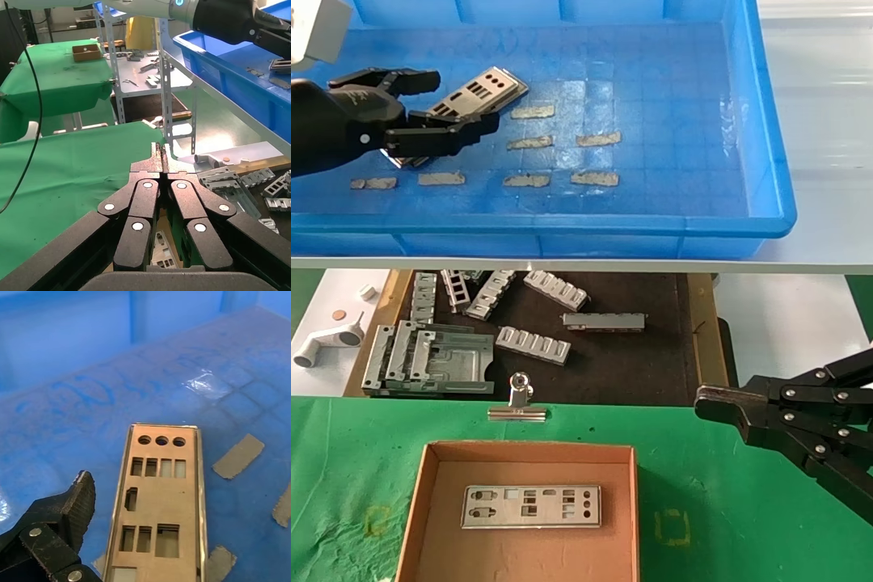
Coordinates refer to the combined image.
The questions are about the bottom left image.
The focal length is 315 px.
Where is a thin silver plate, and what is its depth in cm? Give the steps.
Position in the image: (160, 513)
Endpoints: (112, 518), (205, 513)
Apparent size = √((205 − 112)² + (518 − 513)²) = 93 px
True size ≈ 5.0 cm
Depth = focal length × true size ÷ apparent size = 315 × 5.0 ÷ 93 = 16.9 cm
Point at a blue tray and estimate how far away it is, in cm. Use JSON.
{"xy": [54, 411], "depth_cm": 22.8}
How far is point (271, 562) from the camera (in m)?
0.17
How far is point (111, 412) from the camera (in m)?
0.23
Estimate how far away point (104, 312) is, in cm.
25.0
